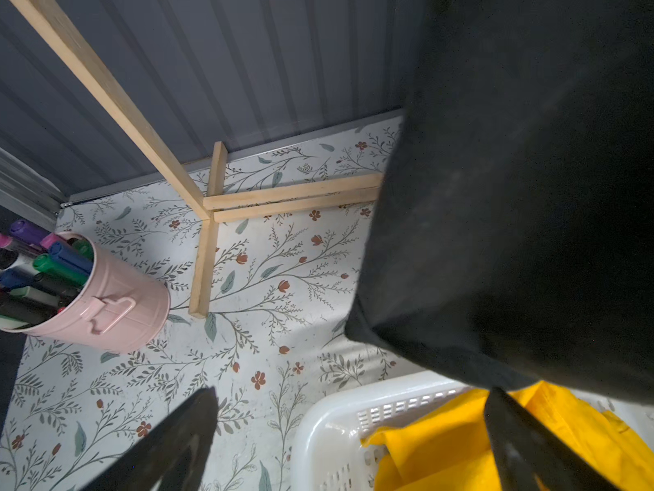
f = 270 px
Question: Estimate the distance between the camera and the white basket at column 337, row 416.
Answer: 20.0 cm.

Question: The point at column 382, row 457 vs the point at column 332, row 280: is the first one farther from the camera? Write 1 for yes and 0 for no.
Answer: 0

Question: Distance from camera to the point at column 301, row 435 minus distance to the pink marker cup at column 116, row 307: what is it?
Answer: -9.5 cm.

